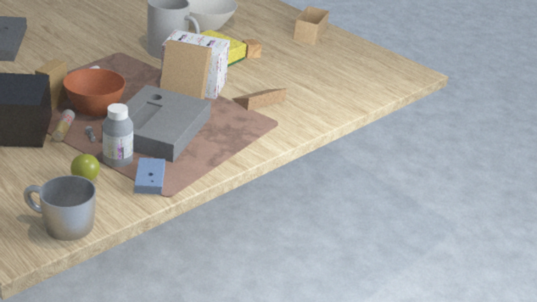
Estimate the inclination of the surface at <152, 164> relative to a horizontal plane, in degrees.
0 degrees
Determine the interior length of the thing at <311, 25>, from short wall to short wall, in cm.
11cm
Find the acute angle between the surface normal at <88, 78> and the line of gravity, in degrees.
70 degrees
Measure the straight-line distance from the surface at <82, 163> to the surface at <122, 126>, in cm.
8cm
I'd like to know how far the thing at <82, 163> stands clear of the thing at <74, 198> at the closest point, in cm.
5cm
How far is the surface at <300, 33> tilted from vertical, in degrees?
0 degrees
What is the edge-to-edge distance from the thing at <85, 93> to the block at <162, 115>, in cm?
2cm
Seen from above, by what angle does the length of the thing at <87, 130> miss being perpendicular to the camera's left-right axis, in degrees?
31 degrees
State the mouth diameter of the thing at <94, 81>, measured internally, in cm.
10cm
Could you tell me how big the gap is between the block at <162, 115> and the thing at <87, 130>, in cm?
1cm
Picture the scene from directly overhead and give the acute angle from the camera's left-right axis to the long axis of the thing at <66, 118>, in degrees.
89 degrees
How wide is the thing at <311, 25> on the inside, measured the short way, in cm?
5cm
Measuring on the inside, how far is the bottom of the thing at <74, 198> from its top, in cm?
6cm
